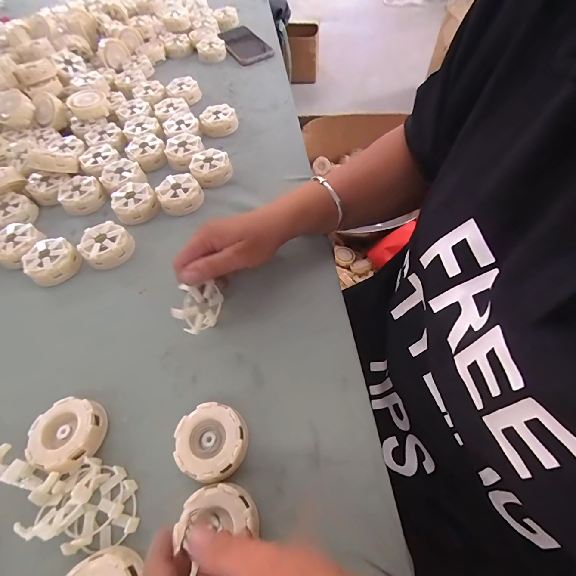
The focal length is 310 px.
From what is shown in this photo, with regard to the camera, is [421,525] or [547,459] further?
[421,525]

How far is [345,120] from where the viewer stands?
3.542 ft

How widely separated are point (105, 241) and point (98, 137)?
0.23 meters

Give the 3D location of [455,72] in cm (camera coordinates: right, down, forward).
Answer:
(14.3, -18.3, 26.6)

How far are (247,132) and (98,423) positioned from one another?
18.52 inches

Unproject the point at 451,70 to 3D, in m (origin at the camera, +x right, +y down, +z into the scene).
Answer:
(0.142, -0.189, 0.272)

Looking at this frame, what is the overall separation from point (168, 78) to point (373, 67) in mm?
1432

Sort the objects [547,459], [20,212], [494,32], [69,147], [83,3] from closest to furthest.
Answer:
[547,459] < [494,32] < [20,212] < [69,147] < [83,3]

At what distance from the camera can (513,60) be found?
208mm

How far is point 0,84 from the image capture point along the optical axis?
54.3cm

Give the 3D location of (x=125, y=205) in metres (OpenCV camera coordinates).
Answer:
(-0.226, -0.115, 0.435)

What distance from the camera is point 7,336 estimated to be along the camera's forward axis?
363 mm

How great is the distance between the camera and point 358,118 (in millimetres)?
1100

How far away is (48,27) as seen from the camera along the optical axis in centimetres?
65.7

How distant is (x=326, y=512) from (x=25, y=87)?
0.79 meters

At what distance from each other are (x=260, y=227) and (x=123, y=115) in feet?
1.36

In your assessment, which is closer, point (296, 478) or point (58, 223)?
point (296, 478)

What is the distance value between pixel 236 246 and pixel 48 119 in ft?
1.60

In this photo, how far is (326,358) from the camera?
324 millimetres

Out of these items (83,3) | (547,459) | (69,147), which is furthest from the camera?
(83,3)

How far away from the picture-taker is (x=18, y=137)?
532 millimetres

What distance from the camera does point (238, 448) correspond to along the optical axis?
0.27 meters

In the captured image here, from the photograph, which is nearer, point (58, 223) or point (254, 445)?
point (254, 445)
